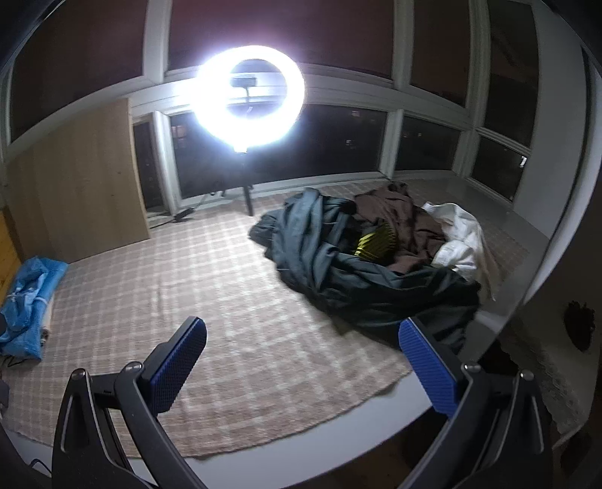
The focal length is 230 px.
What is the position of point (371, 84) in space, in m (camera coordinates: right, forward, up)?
(0.259, 0.654, 0.601)

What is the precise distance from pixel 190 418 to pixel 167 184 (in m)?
0.625

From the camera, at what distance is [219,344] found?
332mm

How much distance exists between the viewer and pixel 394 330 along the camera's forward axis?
33.7cm

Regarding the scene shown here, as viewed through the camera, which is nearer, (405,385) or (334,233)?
(405,385)

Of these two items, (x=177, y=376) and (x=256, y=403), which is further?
(x=256, y=403)

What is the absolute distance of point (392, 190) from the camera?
609 mm

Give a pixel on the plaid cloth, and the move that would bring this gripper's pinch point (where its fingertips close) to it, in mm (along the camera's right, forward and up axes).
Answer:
(210, 308), offset (-167, 260, -74)

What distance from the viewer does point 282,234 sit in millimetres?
511

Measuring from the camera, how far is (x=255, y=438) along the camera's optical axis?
0.708ft

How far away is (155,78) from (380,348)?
817mm

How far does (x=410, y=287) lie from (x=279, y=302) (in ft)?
0.758

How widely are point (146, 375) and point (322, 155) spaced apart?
35.07 inches

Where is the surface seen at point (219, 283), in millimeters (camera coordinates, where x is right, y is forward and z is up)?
(-164, 442, -71)

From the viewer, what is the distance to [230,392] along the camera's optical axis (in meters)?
0.268

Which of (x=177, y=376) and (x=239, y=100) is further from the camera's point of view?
(x=239, y=100)

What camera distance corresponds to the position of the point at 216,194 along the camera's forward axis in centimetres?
74.0

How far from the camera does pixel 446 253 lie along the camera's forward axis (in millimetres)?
422
